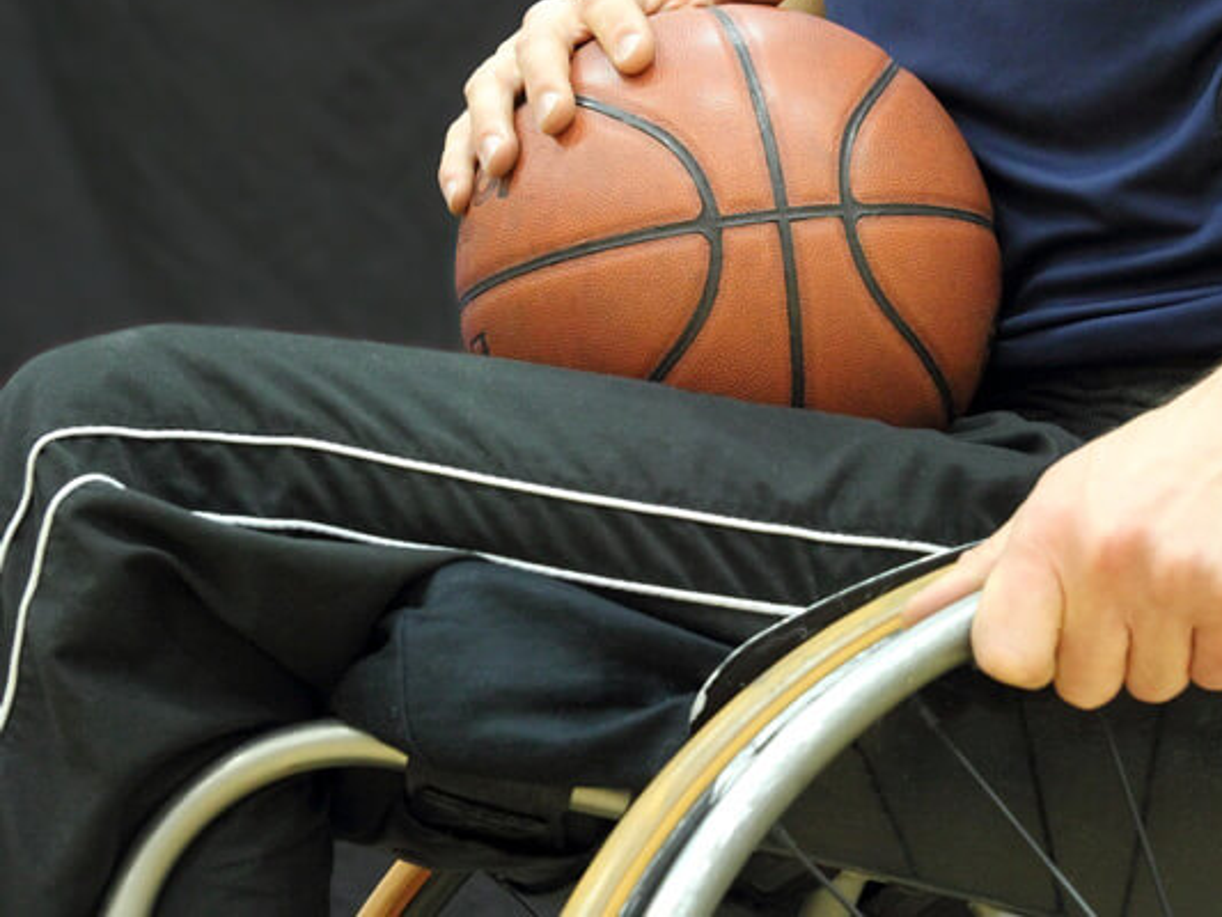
Query: How far from the camera would you say the orange basketball near (746, 228) is?
Result: 1.27 m
Query: How far is the spot at pixel (1108, 234) from where the picture was taken?
Result: 1.35 m
Query: Need to know the nearer one: the spot at pixel (1117, 189) or the spot at pixel (1140, 581).
Result: the spot at pixel (1140, 581)
Query: Give the depth of the spot at pixel (65, 498) relative to the camera.
Result: 1.14 m
